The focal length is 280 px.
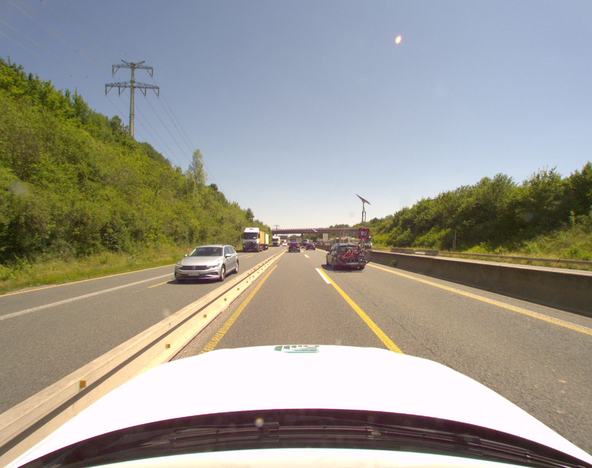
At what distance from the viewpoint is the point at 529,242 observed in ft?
115

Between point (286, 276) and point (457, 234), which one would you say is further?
point (457, 234)

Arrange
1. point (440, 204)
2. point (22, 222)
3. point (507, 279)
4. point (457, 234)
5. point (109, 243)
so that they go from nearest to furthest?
1. point (507, 279)
2. point (22, 222)
3. point (109, 243)
4. point (457, 234)
5. point (440, 204)

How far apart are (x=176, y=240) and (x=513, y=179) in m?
54.7

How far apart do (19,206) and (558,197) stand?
2045 inches

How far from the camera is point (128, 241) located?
2048cm

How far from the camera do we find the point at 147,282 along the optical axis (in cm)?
1085

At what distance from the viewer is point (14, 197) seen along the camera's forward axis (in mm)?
11213

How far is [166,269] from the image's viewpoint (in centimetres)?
1610

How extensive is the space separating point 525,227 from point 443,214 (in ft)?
92.8

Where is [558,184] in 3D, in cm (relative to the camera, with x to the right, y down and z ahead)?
(3391, -623, 3631)

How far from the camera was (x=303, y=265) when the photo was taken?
58.3 ft

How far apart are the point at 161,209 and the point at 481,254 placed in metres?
39.1

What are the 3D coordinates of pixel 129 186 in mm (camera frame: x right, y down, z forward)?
(-13928, -3939, 23286)

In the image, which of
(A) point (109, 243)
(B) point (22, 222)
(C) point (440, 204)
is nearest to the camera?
(B) point (22, 222)

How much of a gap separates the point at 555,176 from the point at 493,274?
40.5 m

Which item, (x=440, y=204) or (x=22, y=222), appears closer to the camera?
(x=22, y=222)

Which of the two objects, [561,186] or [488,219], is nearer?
[561,186]

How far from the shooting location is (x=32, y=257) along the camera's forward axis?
12861 mm

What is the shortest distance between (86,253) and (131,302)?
12706 millimetres

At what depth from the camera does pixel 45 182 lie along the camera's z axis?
46.7 ft

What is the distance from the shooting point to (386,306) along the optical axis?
6.39m

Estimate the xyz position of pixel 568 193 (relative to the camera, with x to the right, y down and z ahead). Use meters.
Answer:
(35.60, -5.16, 36.71)
